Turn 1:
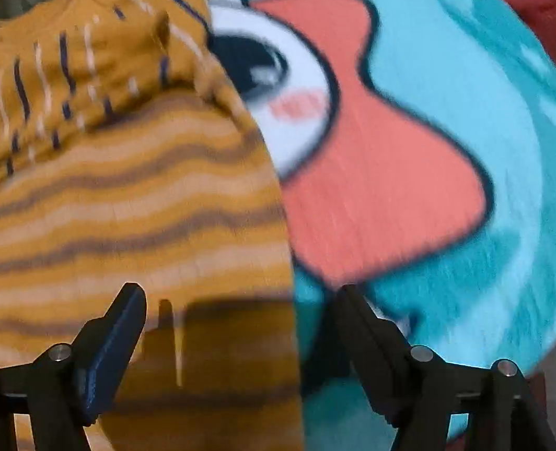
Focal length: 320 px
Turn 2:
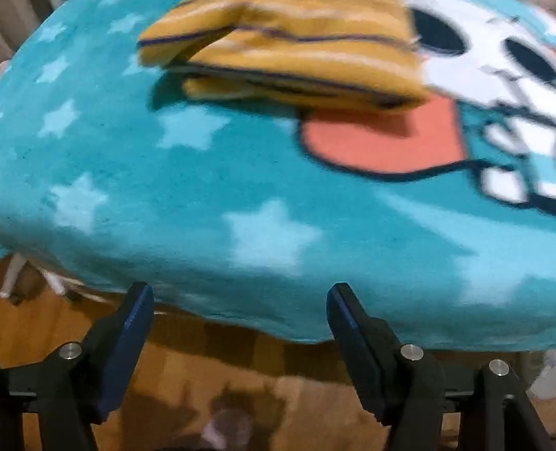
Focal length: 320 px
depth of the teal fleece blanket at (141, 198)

Approx. 21.7 centimeters.

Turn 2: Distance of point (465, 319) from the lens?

Approx. 19.9 centimeters.

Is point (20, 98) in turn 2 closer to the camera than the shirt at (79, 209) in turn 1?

No.

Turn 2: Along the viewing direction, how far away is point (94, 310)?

Approx. 93.1 centimeters.

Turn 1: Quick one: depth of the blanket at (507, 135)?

Approx. 18.0 centimeters.

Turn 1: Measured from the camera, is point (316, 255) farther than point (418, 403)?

Yes.

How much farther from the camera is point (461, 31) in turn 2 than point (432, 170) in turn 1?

12.4 centimeters.

